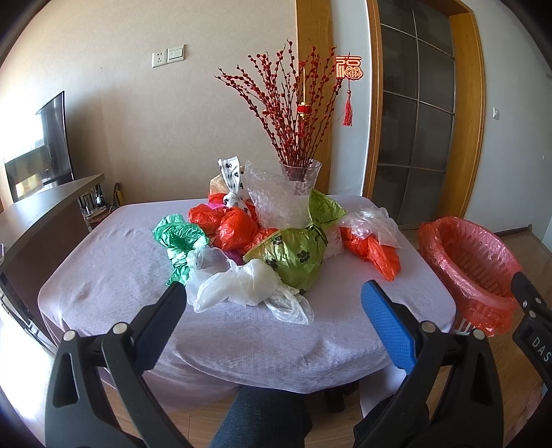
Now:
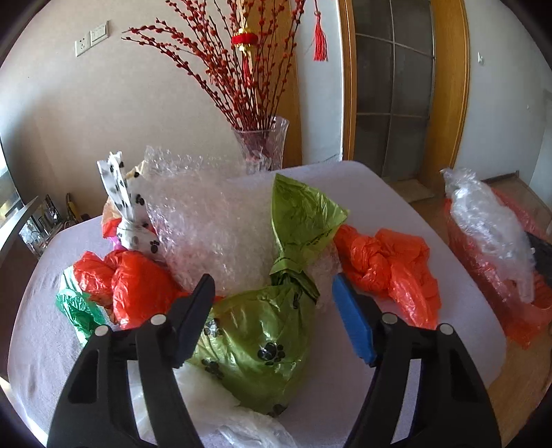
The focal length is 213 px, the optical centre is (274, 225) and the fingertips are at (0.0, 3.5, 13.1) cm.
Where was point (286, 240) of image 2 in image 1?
[314, 217]
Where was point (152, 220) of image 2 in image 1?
[251, 195]
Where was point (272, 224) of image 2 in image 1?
[308, 209]
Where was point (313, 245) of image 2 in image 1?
[327, 224]
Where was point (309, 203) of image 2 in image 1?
[327, 205]
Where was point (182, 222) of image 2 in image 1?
[266, 199]
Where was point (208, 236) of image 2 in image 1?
[278, 209]
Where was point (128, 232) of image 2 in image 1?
[233, 199]
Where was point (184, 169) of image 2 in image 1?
[263, 178]
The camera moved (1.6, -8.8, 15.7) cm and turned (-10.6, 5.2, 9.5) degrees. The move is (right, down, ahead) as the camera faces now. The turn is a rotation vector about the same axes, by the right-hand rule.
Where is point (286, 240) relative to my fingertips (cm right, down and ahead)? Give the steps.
Same point in image 1: (314, 217)
Lens distortion: small
Without the rotation = (314, 217) rotated by (10.6, -5.2, -9.5) degrees = (290, 172)
Parallax in y = 172 - 240 = -68 px
Pixels from centre = 172 - 225 = -53 px
Depth = (focal length * move down - pixels from centre * move ahead) / parallax = (213 * (-8.8) - (-53) * 15.7) / (-68) = (-1874.4 - (-832.1)) / (-68) = -1042.3 / (-68) = 15.3 cm
Right of the camera = (x - centre x) * depth / focal length = (286 - 274) * 15.3 / 213 = 0.9 cm
Down from the camera = (y - centre y) * depth / focal length = (240 - 225) * 15.3 / 213 = 1.1 cm
Offset = (right, down, depth) - fingertips = (0.9, 1.1, 15.3) - (0.0, 3.5, 13.1) = (0.9, -2.4, 2.2) cm
Would closing now pinch that exact spot? no
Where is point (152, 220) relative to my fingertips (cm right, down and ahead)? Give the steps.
Same point in image 1: (251, 195)
Lens distortion: too large to triangulate
Depth by eye ≈ 13.9 cm
Right of the camera ≈ -9.1 cm
Down from the camera ≈ -0.4 cm
Offset = (right, down, depth) - fingertips = (-9.1, -0.4, 13.9) - (0.0, 3.5, 13.1) = (-9.1, -3.9, 0.8) cm
Would closing now pinch that exact spot? no
